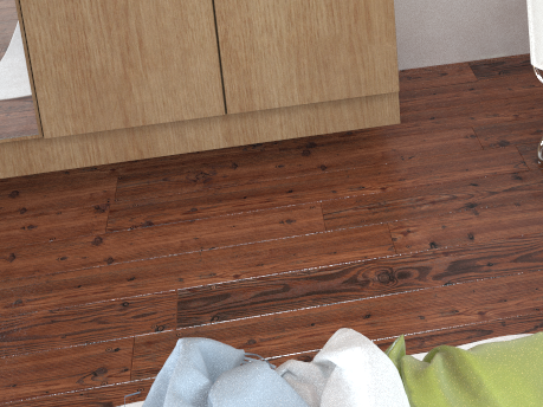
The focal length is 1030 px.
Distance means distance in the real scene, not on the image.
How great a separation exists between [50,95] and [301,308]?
2.61 feet

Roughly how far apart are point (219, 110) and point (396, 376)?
1231 mm

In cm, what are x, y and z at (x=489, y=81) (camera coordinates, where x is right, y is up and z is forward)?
(66, 35, 313)

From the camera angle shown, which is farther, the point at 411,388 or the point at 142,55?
the point at 142,55

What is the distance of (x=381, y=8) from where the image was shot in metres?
2.51

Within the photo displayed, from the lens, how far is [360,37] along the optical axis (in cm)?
255

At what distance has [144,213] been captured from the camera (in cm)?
273

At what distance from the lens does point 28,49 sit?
2.51 m

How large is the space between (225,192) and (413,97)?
0.68 m

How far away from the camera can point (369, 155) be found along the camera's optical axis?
9.32 feet

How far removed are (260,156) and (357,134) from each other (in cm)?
28

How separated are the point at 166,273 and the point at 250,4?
640 mm

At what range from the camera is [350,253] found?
2481 mm

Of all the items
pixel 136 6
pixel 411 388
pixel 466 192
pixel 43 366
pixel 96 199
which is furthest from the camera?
pixel 96 199

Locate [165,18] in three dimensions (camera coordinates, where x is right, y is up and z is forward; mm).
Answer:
(-259, 433, 2492)

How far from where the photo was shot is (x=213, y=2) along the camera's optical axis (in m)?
2.49

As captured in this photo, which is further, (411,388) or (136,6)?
(136,6)

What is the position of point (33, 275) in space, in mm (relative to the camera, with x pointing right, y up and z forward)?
(-536, -147, 2570)

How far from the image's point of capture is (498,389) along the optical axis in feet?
4.86

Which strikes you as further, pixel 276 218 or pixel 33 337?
pixel 276 218

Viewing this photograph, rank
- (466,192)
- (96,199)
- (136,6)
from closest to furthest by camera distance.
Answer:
(136,6) < (466,192) < (96,199)

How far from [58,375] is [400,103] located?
128 centimetres

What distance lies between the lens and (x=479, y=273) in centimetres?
236
